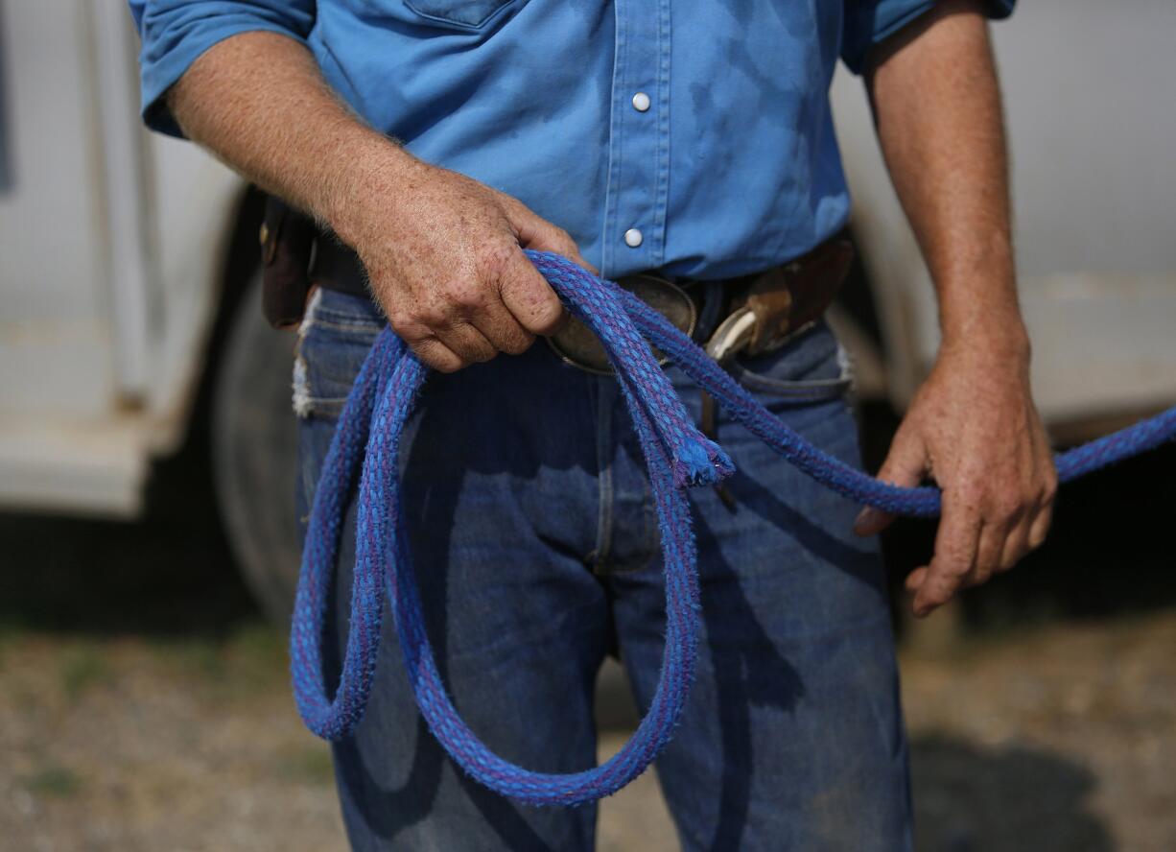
**Report the depth value at the leather pouch on belt at column 285, row 263. (Unit: m) No need to be exact.**
1.5 metres

**I need to know which of the leather belt at column 680, row 301 and the black rubber tire at column 259, row 456 is farther from the camera.**
the black rubber tire

**What depth would a depth sensor at the camera report for the large belt buckle at column 648, row 294 (m)? No need to be exact.**
1.4 metres

**What's the depth of pixel column 85, row 219 in this frame (m)? No need to be exact.**
2.6 metres

**Any idea how far the large belt buckle at column 648, row 294 is from the leather pouch on belt at column 285, row 263 (m)? No need to be exact.**
0.3 metres

**Judge whether pixel column 320, row 250 lies more than 2.5 metres away from the camera.**
no

**Work out how far pixel column 357, row 313 is from the leather belt at column 680, row 301. (Unit: m) No need to be exact.**
0.2 metres

